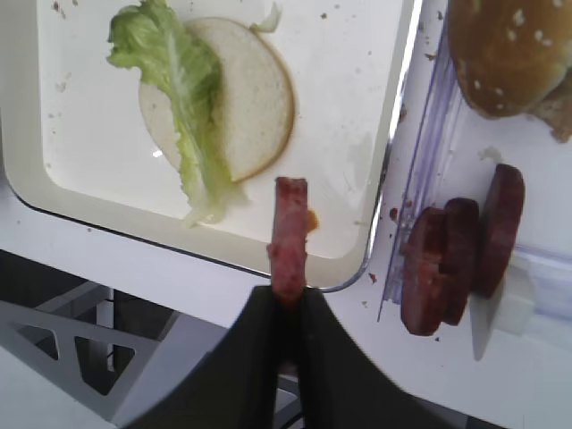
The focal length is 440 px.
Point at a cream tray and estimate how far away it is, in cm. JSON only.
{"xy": [354, 252], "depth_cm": 25.1}
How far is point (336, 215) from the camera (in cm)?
25.0
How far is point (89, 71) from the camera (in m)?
0.28
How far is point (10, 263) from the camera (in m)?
1.24
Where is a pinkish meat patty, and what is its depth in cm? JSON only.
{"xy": [290, 234], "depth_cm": 11.7}
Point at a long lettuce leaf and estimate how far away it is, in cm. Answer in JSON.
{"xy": [179, 85], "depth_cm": 21.8}
